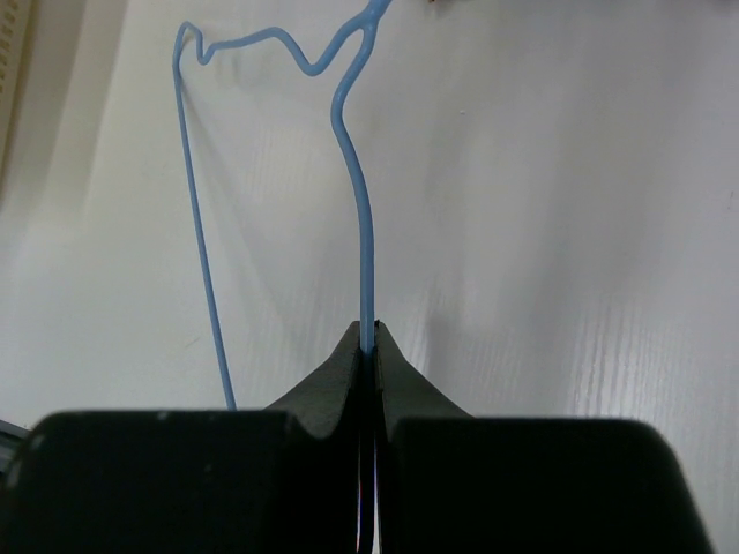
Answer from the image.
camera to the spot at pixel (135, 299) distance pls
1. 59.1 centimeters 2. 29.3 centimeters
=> 2
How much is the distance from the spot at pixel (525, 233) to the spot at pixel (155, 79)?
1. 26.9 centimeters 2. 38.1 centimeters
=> 1
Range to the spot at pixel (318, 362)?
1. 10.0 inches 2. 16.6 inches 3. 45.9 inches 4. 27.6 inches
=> 1
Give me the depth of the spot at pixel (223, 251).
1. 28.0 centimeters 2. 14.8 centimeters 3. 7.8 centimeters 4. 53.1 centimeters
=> 1
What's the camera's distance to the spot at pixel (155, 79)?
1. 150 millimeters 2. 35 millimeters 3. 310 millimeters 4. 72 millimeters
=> 3
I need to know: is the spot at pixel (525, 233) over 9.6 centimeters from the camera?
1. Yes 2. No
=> 1
